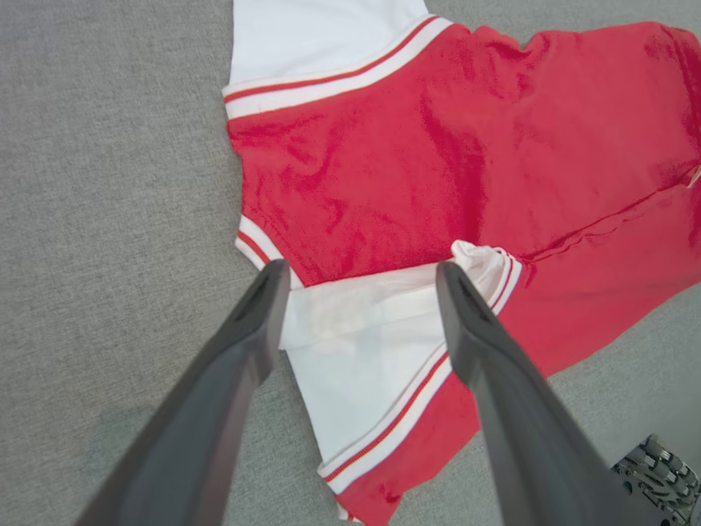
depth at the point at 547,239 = 26cm
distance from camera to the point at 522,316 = 23cm
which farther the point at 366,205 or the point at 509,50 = the point at 509,50
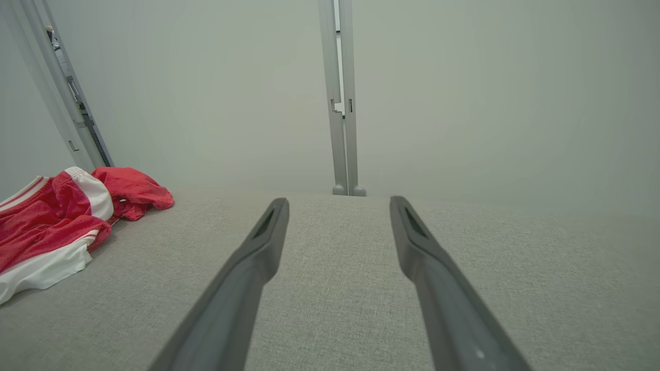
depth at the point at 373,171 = 77cm
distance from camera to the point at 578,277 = 26cm
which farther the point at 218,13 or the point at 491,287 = the point at 218,13
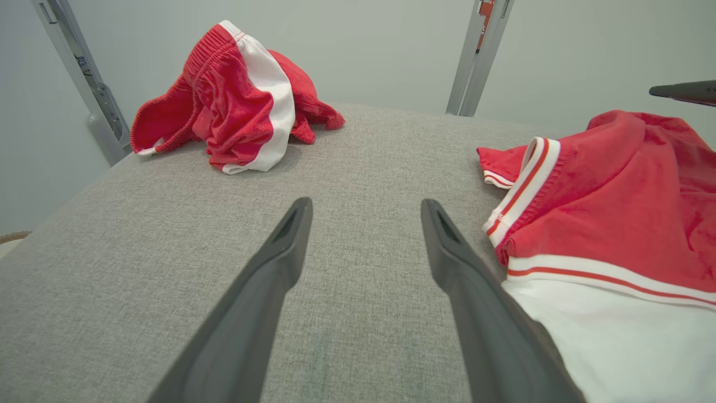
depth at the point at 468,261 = 8cm
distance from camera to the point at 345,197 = 24cm
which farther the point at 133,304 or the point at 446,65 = the point at 446,65
